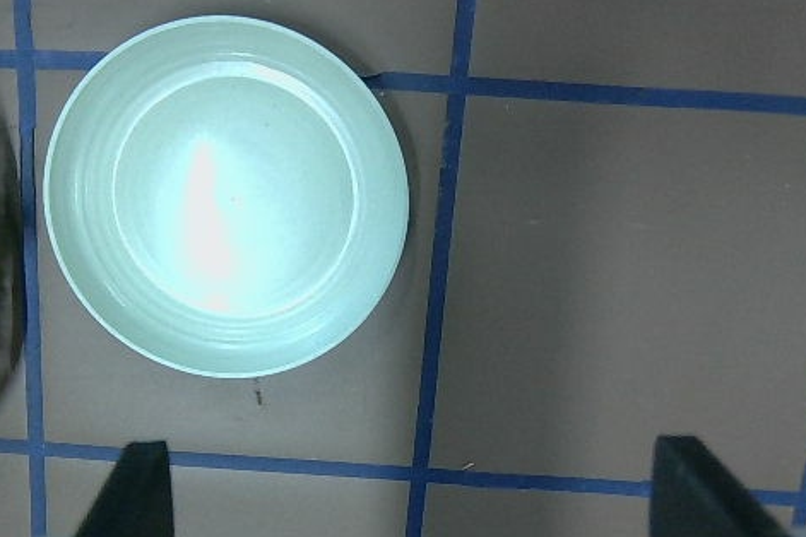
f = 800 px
How far forward of the tool tip is the plate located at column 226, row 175, along the tool axis? Something like 29.7 cm.
The plate sits on which side of the fingers, left or right? left
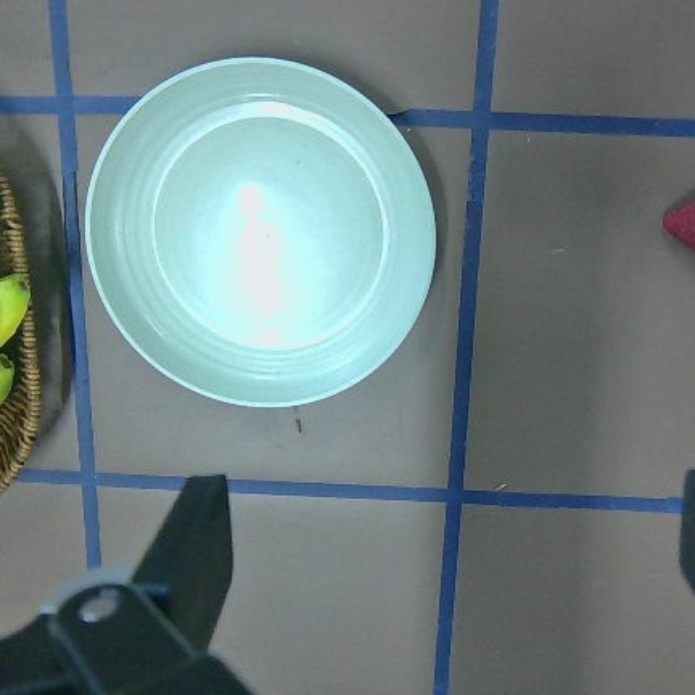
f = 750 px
How far forward of the tool tip is the plate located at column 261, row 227, along the tool axis? Something like 28.9 cm.
The plate sits on which side of the fingers, left or right? left
